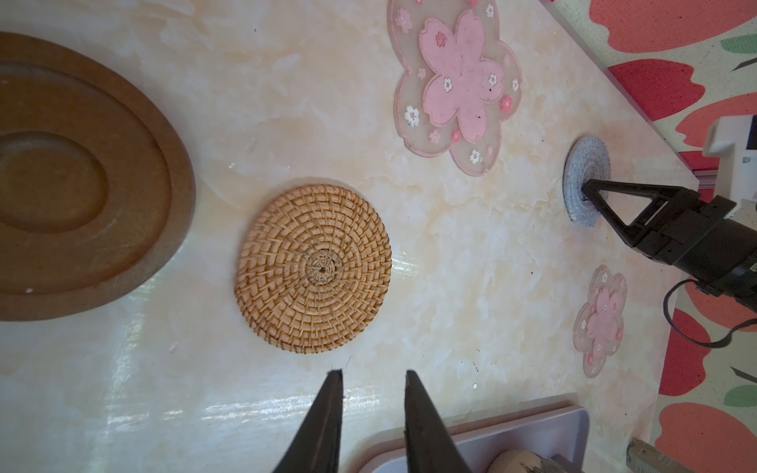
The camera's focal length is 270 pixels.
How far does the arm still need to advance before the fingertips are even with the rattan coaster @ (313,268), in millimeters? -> I'd say 87 mm.
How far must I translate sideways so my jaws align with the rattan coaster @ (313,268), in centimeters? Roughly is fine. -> 4 cm left or so.
